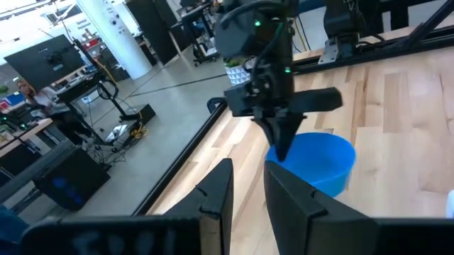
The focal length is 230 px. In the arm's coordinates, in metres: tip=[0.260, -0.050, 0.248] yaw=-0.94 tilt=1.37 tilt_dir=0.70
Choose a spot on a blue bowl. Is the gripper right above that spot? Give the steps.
Blue bowl: at (319, 161)
Going straight down, the gripper lands: below the image
Gap right in the image: about 0.071 m
Gap up in the image: about 0.189 m
Image right, in the arm's axes = (cos(yaw), sin(yaw)) = (cos(-0.94), sin(-0.94)) = (0.590, -0.808)
Image up, in the arm's axes = (-sin(yaw), cos(yaw)) = (0.808, 0.590)
Move = gap right * image right + gap up * image up = 0.071 * (0.590, -0.808) + 0.189 * (0.808, 0.590) = (0.195, 0.054) m
New position = tip + move = (0.260, -0.050) + (0.195, 0.054) = (0.455, 0.004) m
Distance to move = sqrt(0.195^2 + 0.054^2) = 0.202 m
Lined up (within 0.02 m)? 0.202 >= 0.02, so no
